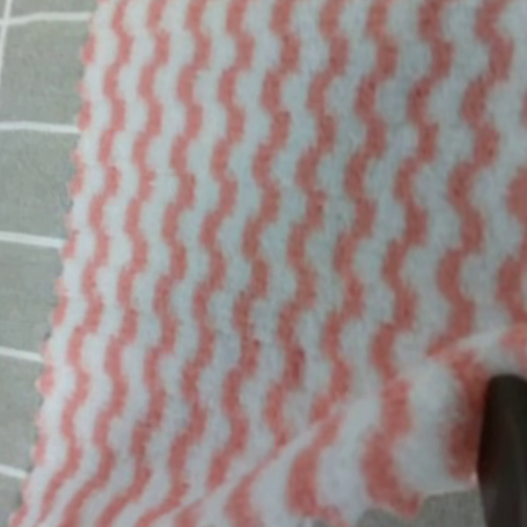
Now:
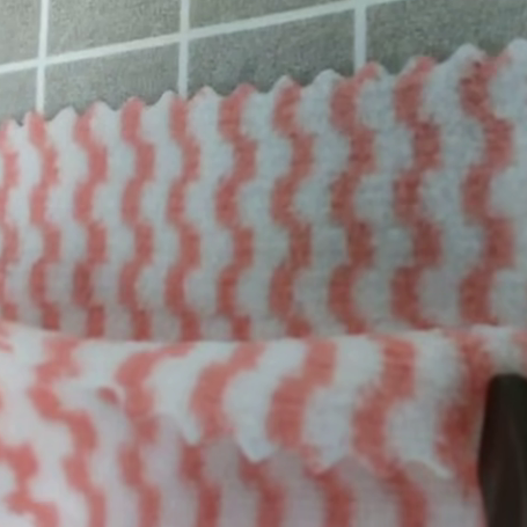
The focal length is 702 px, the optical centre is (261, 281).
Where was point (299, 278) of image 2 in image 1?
[497, 89]
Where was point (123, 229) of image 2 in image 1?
[319, 42]
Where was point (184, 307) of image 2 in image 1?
[375, 114]
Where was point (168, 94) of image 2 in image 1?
out of view
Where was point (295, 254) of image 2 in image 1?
[496, 66]
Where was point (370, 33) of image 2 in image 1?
out of view
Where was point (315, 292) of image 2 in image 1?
[512, 102]
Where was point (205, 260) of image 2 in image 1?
[401, 71]
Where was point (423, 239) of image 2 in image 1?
out of view
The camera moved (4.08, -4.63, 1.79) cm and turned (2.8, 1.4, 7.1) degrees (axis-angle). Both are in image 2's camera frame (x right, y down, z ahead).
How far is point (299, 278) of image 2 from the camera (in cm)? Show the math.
Match in image 1: (497, 89)
Lens distortion: small
With the camera's turn undone = (497, 89) rotated by (-2.8, -1.4, -7.1) degrees = (452, 101)
Shift in y = 101 − 278 = -177 px
Pixels from centre = 101 − 281 = -180 px
Depth = (focal length × move down − pixels from centre × move ahead) / shift = (702 × (-4.63) − (-180) × 1.79) / (-177) = (-3250.26 − (-322.2)) / (-177) = -2928.06 / (-177) = 16.5 cm
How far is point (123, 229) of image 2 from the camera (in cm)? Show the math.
Match in image 1: (319, 42)
Lens distortion: small
With the camera's turn undone = (319, 42) rotated by (-2.8, -1.4, -7.1) degrees = (274, 76)
Shift in y = 76 − 229 = -153 px
Pixels from centre = 76 − 281 = -205 px
Depth = (focal length × move down − pixels from centre × move ahead) / shift = (702 × (-4.63) − (-205) × 1.79) / (-153) = (-3250.26 − (-366.95)) / (-153) = -2883.31 / (-153) = 18.8 cm
